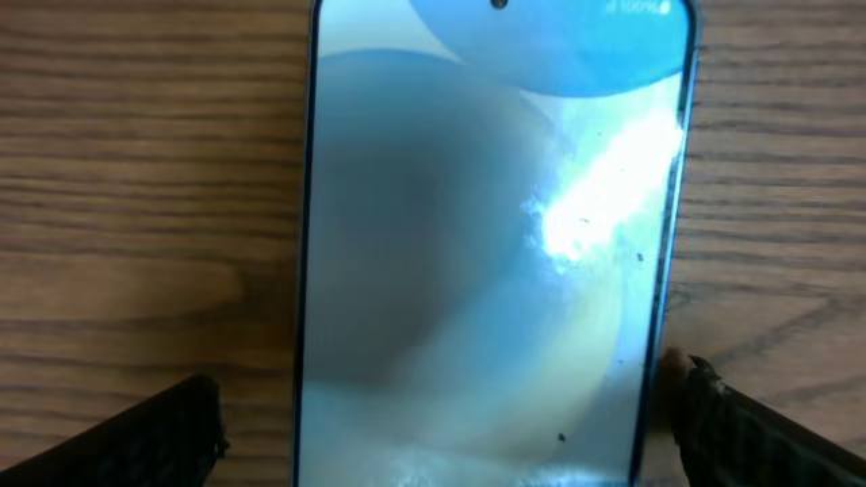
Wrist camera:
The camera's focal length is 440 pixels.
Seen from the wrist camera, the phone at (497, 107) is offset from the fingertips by 13 mm to the right.
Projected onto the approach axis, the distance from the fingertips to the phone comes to 19 mm.
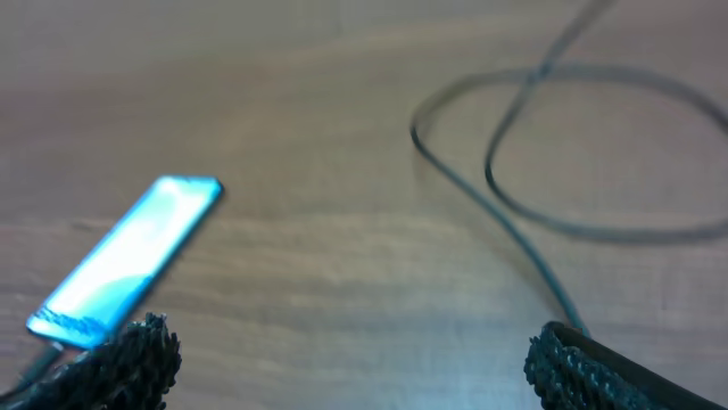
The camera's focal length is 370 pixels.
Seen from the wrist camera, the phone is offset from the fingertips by 194 mm to the left.
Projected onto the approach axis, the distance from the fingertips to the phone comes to 123 mm.
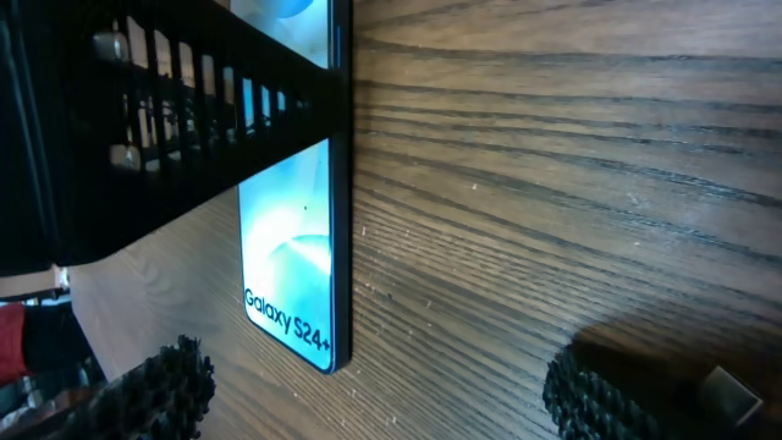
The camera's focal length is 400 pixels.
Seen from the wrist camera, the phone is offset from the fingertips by 37 mm to the left.
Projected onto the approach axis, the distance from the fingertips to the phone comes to 75 mm.
